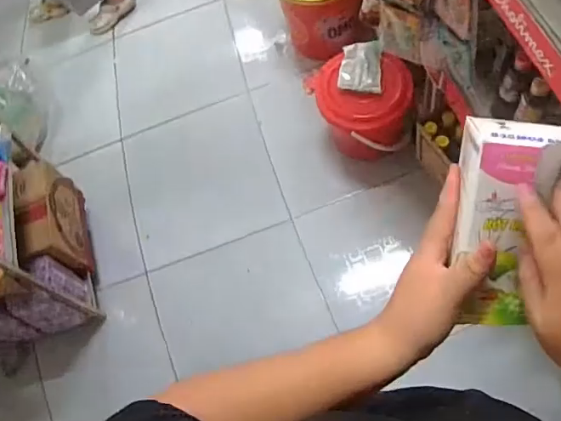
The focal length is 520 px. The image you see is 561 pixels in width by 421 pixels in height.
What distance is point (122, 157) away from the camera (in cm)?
182.9

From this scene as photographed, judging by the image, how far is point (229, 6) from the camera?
206.2 cm

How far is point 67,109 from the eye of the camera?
1986 millimetres

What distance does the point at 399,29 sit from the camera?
0.989 meters

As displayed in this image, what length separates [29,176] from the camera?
143.8 centimetres

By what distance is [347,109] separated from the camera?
1429mm
